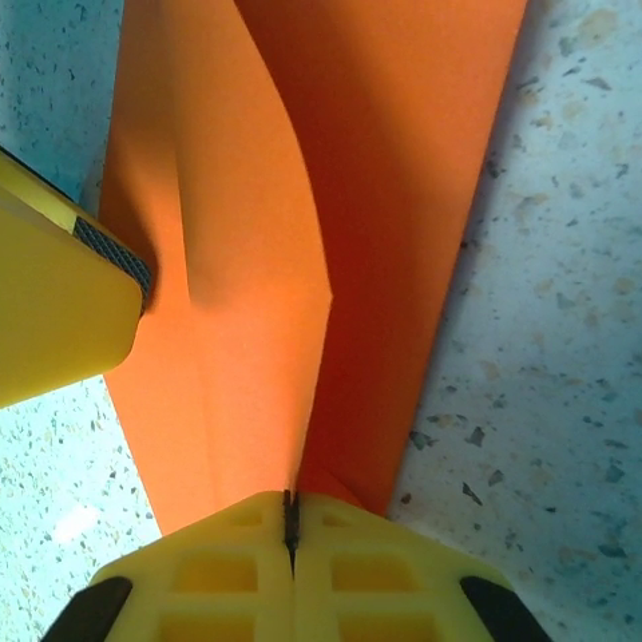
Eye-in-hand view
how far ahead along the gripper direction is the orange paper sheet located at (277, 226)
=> 0.5 in
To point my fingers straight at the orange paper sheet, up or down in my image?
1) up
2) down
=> 1)
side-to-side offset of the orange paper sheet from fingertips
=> 0.1 in to the left
